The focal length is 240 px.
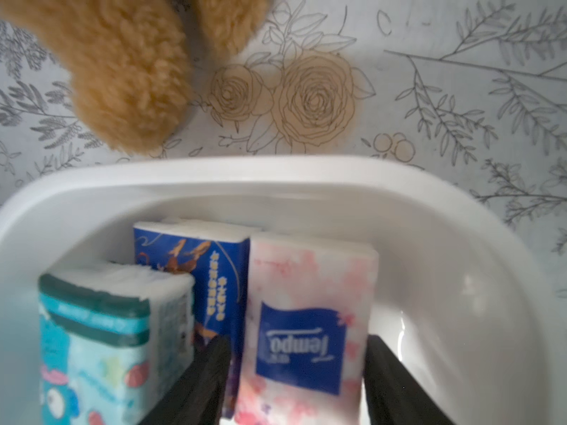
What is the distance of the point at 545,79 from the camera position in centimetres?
9.4

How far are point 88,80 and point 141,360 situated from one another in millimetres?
93

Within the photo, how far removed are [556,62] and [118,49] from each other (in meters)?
0.169

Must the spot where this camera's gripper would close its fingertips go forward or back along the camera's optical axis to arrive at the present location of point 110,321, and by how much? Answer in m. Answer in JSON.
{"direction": "back", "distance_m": 0.024}

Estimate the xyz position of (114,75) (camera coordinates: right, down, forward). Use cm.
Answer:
(-6.1, -4.6, 8.9)

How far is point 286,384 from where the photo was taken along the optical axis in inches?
3.58

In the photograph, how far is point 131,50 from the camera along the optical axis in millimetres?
85

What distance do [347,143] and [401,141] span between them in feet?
0.080

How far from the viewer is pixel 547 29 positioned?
0.303 ft

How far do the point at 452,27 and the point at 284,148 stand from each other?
3.45 inches

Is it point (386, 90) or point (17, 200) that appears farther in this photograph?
point (386, 90)

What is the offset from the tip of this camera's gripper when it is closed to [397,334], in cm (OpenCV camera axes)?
(5.0, 0.4, 1.7)

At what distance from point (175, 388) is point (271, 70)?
0.406ft

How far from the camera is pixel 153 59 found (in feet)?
0.297

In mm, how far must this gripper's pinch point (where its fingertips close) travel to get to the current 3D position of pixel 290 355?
6

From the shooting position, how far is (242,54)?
0.392ft

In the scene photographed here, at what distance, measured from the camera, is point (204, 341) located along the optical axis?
0.316 feet

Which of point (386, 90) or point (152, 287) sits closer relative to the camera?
point (152, 287)

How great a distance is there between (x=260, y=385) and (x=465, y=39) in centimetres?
15.9

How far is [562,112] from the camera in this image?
0.094 m

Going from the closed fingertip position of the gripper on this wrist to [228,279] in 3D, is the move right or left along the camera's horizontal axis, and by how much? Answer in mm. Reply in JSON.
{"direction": "left", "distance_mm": 27}

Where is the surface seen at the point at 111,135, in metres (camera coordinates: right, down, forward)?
(-0.075, -0.031, 0.108)

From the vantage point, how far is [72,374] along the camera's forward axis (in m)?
0.077

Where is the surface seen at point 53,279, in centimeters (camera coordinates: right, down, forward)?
(-7.9, 2.2, 8.6)
